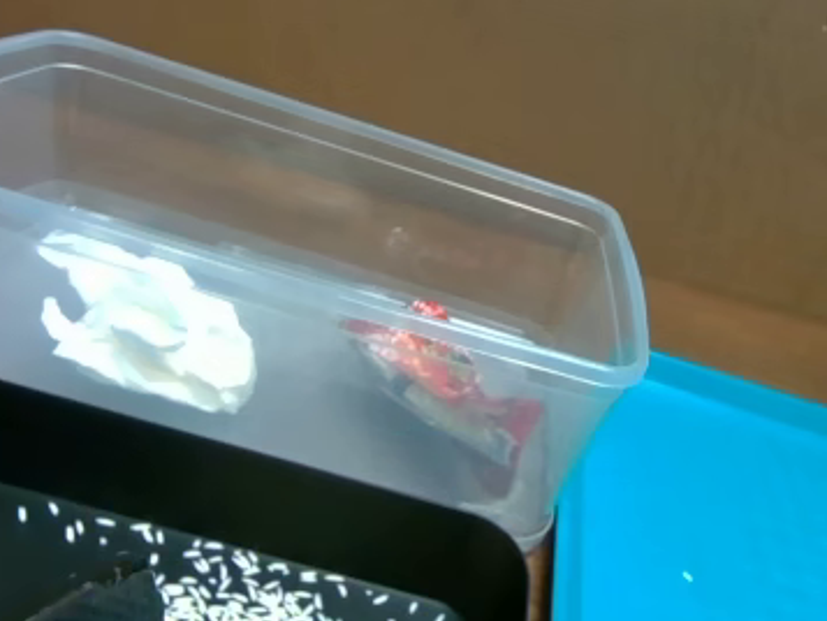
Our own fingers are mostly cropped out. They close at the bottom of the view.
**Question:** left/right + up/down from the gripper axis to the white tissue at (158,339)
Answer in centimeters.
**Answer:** left: 13.4; down: 5.2

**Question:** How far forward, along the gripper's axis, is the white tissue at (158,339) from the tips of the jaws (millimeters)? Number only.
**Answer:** 175

